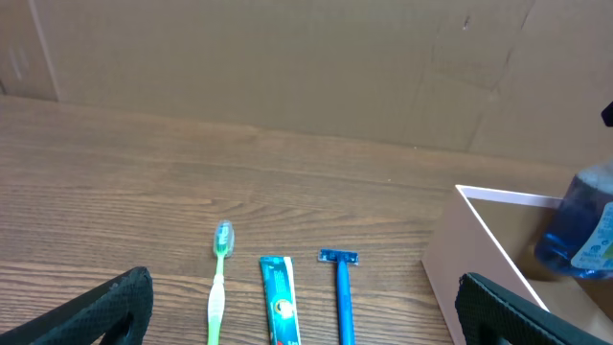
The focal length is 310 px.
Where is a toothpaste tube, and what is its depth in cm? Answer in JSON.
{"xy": [278, 268], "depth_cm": 30.1}
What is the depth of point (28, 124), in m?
0.491
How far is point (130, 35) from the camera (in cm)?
51.7
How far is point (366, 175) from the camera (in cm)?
50.2
